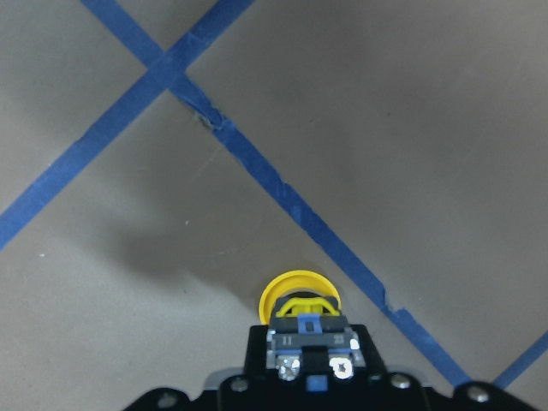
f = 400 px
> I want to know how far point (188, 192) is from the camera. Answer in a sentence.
It's about 17.8 cm away.
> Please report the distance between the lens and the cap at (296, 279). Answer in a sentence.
I'd estimate 18.7 cm.
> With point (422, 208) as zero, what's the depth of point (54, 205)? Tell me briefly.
-2.6 cm, approximately.
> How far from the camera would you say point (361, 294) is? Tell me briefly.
20.0 cm, roughly.
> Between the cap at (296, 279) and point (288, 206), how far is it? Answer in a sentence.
I get 3.5 cm.
